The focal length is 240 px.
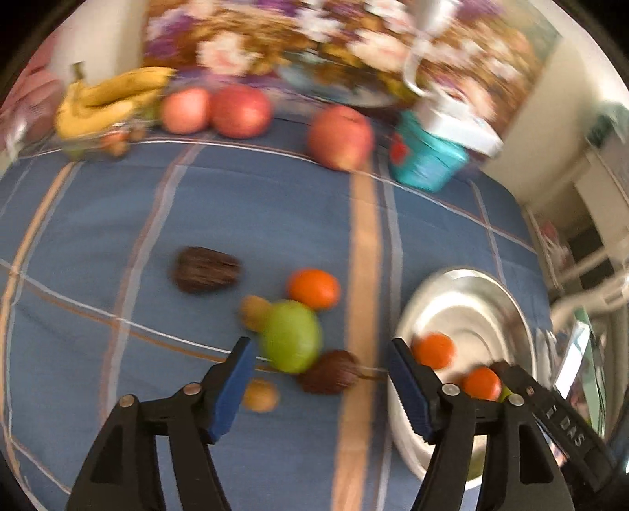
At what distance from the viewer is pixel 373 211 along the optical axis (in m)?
0.25

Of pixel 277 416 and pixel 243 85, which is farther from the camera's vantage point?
pixel 243 85

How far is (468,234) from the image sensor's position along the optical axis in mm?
289

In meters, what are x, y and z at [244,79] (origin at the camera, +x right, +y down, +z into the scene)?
(-0.099, -0.265, 0.235)

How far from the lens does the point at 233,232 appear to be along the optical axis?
202 millimetres

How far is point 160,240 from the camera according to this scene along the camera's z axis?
18.4 centimetres

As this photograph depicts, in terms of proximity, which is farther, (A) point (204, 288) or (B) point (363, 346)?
(B) point (363, 346)

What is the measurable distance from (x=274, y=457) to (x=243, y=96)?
35.5 cm

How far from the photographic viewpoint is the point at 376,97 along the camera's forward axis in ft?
0.83

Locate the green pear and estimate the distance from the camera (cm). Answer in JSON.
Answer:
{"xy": [291, 336], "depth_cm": 15.1}

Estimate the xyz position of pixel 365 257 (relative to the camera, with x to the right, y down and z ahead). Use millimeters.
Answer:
(44, -18, 222)

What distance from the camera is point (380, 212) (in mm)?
249

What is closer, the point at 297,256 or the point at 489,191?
the point at 297,256

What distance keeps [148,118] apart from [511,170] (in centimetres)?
66.7

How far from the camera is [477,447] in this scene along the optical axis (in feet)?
0.57

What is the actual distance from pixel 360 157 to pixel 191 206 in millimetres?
187

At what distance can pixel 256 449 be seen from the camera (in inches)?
5.65

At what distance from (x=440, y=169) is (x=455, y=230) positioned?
0.08 meters
